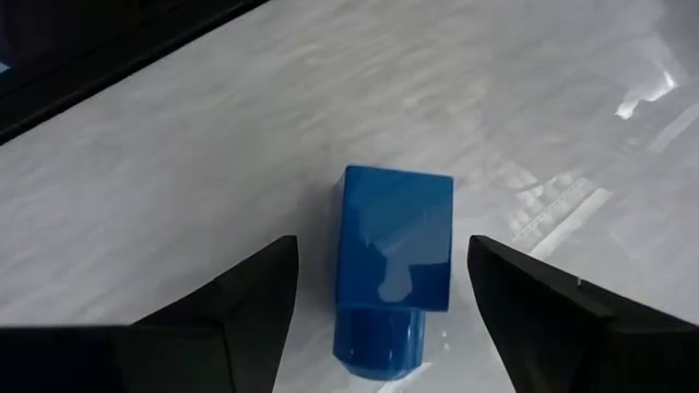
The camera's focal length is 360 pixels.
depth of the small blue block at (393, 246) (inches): 4
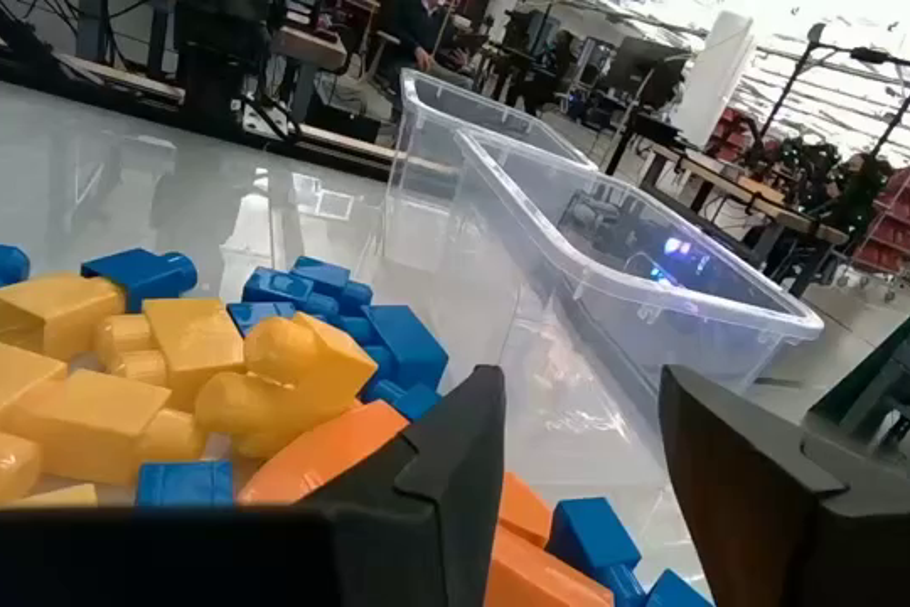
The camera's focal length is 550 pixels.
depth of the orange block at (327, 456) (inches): 9
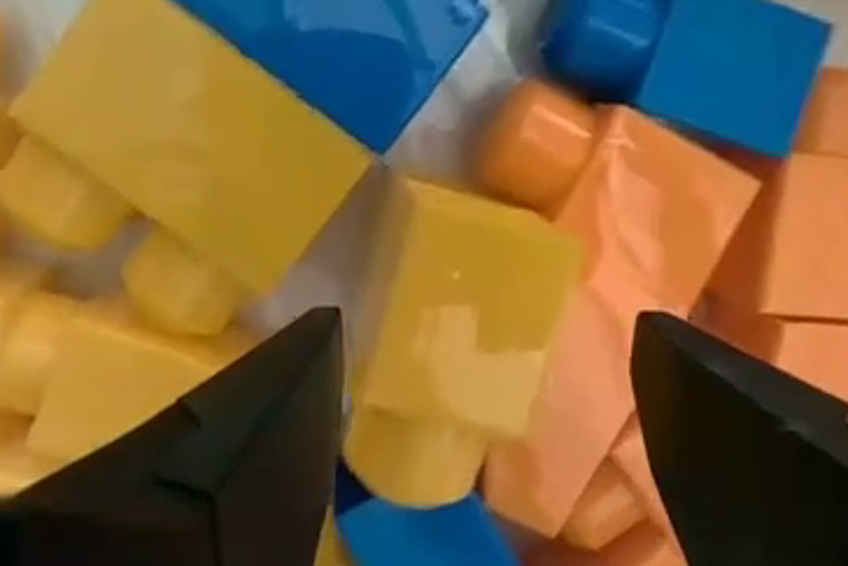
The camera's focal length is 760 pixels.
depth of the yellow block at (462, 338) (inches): 5
